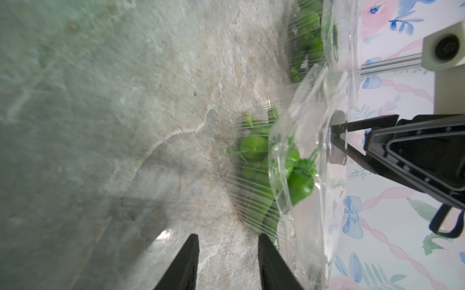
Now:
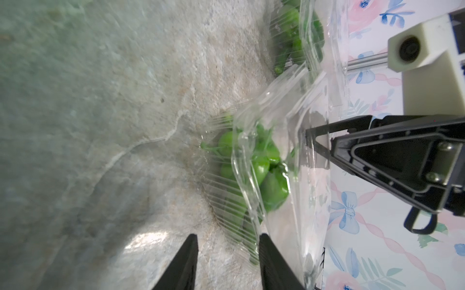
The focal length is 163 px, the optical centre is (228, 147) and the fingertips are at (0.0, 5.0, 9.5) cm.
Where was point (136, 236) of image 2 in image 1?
[168, 223]
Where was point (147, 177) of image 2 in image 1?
[179, 167]
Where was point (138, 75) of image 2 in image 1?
[176, 69]
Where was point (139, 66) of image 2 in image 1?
[177, 60]
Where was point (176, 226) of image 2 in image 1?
[201, 217]
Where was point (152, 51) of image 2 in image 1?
[188, 47]
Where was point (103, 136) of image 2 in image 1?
[145, 124]
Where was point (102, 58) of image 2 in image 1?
[148, 50]
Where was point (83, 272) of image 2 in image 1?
[123, 253]
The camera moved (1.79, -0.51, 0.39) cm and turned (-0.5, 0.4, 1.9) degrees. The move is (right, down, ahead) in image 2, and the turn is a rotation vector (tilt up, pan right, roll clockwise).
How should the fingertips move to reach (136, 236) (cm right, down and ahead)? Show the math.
Same point in image 1: (168, 223)
Lens distortion: small
Without the rotation = (168, 223) rotated by (0.5, -0.4, -1.9) degrees = (169, 223)
Disparity in x = 169 - 136 = 33 px
Pixels from centre = 169 - 228 = -59 px
Depth = (focal length * move right - pixels from centre * move ahead) / disparity = (163 * 1.79 - (-59) * 0.39) / 33 = (291.77 - (-23.01)) / 33 = 314.78 / 33 = 9.5 cm
Right of the camera ≈ -5.4 cm
Down from the camera ≈ 4.9 cm
From the fingertips = (right, down, depth) - fingertips = (-5.4, 4.9, 9.5) - (0.0, 5.0, 9.5) = (-5.4, -0.1, 0.0) cm
Is that point where the fingertips would close? no
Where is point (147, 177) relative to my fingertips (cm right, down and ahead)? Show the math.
Same point in image 1: (179, 167)
Lens distortion: small
Without the rotation = (179, 167) rotated by (0.5, -0.4, -1.9) degrees = (178, 167)
Disparity in x = 178 - 147 = 31 px
Pixels from centre = 178 - 228 = -50 px
Depth = (focal length * move right - pixels from centre * move ahead) / disparity = (163 * 1.79 - (-50) * 0.39) / 31 = (291.77 - (-19.5)) / 31 = 311.27 / 31 = 10.0 cm
Right of the camera ≈ -5.0 cm
Down from the camera ≈ 1.7 cm
From the fingertips = (right, down, depth) - fingertips = (-5.0, 1.7, 10.0) - (0.0, 5.0, 9.5) = (-5.0, -3.3, 0.5) cm
Is that point where the fingertips would close? no
